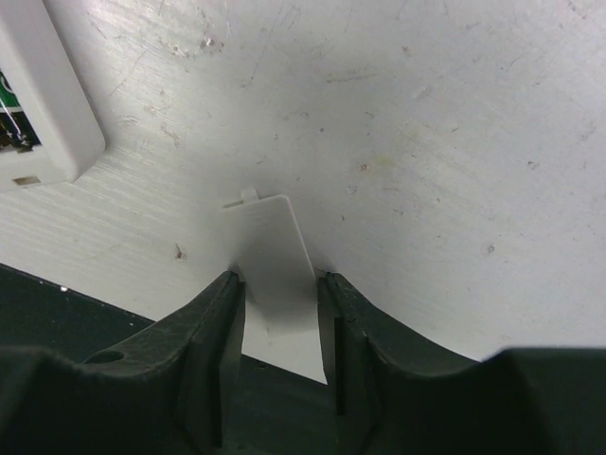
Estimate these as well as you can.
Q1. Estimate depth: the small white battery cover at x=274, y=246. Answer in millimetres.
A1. 141 millimeters

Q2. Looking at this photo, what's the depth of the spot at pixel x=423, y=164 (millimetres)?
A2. 124 millimeters

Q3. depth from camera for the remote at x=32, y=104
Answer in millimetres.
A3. 91 millimeters

